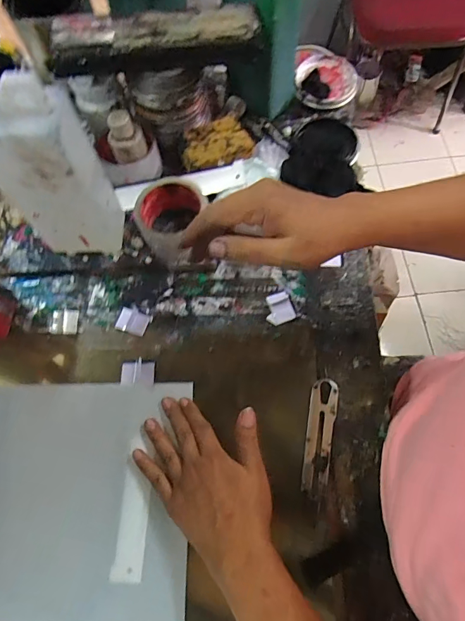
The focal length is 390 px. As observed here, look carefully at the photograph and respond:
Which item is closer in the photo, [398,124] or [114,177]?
[114,177]

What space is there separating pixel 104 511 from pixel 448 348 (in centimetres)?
123.6

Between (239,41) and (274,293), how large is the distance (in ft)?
0.991

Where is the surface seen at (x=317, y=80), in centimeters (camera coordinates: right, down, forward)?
(14.0, -36.9, 66.5)

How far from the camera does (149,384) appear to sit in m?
0.473

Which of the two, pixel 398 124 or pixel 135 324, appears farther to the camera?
pixel 398 124

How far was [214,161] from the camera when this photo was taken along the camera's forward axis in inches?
21.73

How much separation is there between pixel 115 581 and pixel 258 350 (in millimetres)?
290

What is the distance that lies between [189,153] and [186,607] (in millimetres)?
551

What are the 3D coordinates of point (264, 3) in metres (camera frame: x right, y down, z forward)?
(0.042, -0.383, 0.525)

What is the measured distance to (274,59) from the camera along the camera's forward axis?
0.590 m

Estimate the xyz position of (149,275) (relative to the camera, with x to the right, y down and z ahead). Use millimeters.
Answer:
(-109, -43, 534)

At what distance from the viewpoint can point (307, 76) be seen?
66.9 centimetres

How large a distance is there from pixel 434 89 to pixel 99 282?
1.836 m

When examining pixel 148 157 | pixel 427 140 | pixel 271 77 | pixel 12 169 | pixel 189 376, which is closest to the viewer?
pixel 12 169

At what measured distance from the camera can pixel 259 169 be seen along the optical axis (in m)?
0.534

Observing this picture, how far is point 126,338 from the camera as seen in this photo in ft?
1.650

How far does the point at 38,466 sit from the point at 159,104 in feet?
1.553

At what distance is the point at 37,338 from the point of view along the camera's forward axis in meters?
0.521

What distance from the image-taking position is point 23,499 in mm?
438

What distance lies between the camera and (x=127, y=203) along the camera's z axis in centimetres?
56.2

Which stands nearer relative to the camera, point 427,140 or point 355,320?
point 355,320

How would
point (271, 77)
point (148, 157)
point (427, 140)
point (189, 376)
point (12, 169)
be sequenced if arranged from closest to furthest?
point (12, 169) → point (189, 376) → point (148, 157) → point (271, 77) → point (427, 140)
